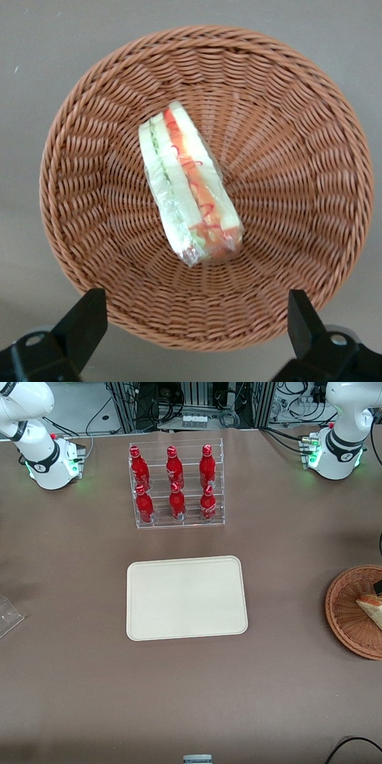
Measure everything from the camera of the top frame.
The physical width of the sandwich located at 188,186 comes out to fifty-two millimetres.
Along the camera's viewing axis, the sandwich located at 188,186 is two hundred eighteen millimetres out.
